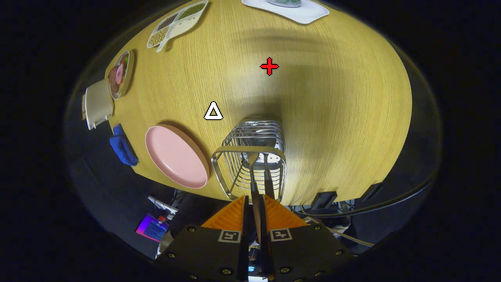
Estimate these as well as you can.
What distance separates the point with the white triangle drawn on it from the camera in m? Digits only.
0.21

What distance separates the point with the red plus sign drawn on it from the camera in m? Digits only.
0.15

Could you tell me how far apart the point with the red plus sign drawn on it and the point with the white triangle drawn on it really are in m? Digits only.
0.13

